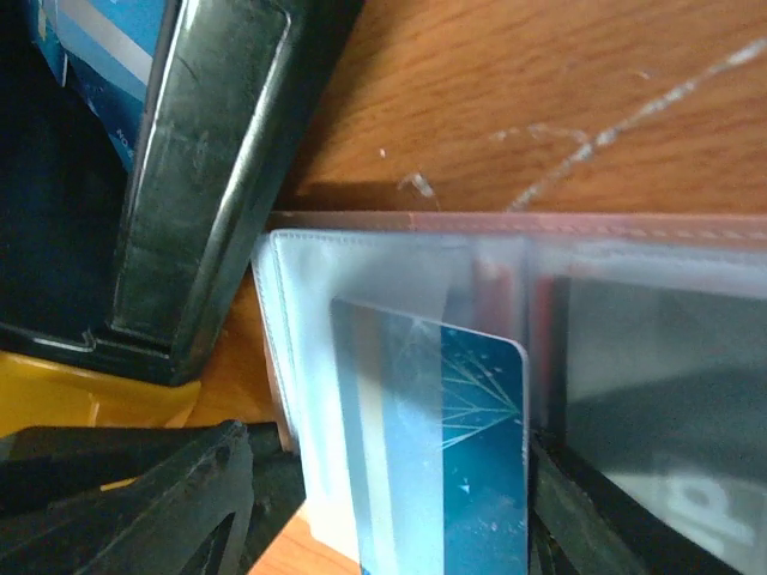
### Which way is the card holder at column 635, row 312 from the hand, and how far along each of the hand's axes?
Right 3.8 cm, up 3.5 cm, back 0.6 cm.

### am I lined up on the blue credit card at column 433, row 394 to within 3.2 cm
Yes or no?
Yes.

### Give the depth of the blue credit card at column 433, row 394 relative to the camera.
9.3 cm.

